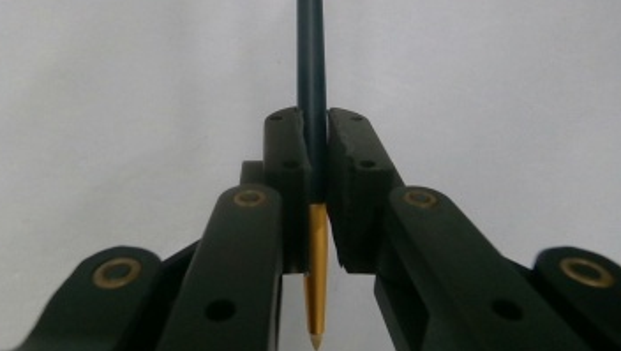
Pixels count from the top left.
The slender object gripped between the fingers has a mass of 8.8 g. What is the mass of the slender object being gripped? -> 8.8 g
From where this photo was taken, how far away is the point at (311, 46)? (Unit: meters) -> 0.095
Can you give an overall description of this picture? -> A black two-fingered gripper with brass-coloured rings at its joints reaches in from the bottom of the view. A slim, upright, pen-like object is held between its fingers. Behind it is a plain, pale grey-white background.
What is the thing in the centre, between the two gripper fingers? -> It is a slim pen-like stick with a dark upper part and a gold-coloured pointed tip.
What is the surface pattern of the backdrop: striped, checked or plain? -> Plain, with no pattern
